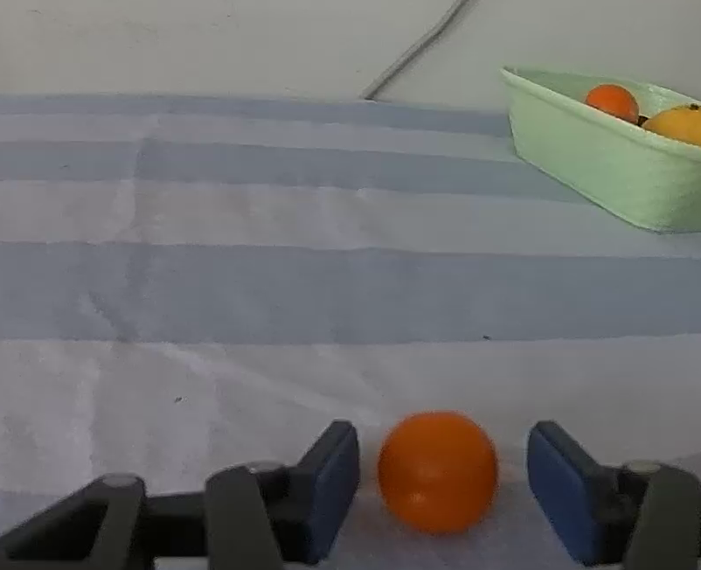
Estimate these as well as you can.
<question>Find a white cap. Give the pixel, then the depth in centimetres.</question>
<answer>This image doesn't seem to have a white cap in it.</answer>
<question>How far away does the green basket sit from the point where this was shot? Use a full sentence.</question>
<answer>The distance between the camera and the green basket comes out to 30.0 cm.</answer>
<question>Point to the striped tabletop, then give the depth in centimetres.</question>
<answer>(175, 297), 22.1 cm</answer>
<question>Point to a small orange, then give the depth in centimetres.</question>
<answer>(437, 472), 13.6 cm</answer>
